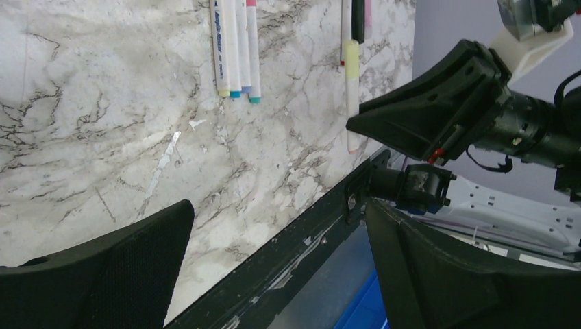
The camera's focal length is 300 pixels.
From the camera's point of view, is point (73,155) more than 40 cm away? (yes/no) No
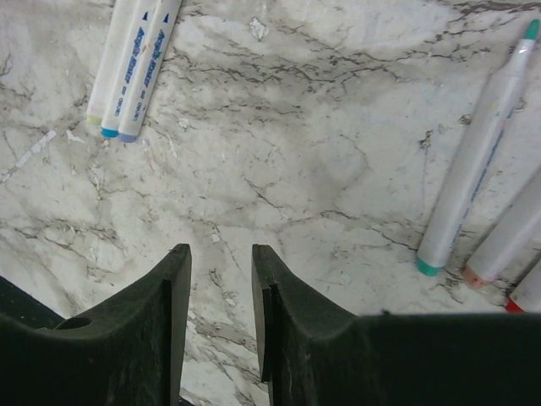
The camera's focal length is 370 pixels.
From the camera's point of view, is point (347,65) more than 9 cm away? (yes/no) Yes
